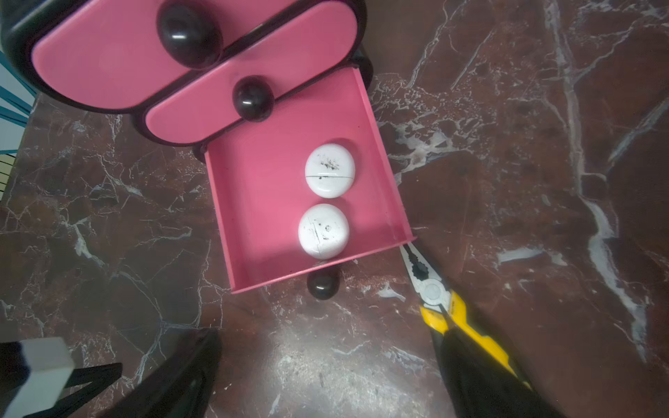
1. For a 1 cm opening, is the black knob at (252, 92) narrow enough?
1: No 2: Yes
1
2. Distance of the black knob at (252, 92) from the lens?
1: 27 cm 2: 71 cm 3: 44 cm 4: 17 cm
4
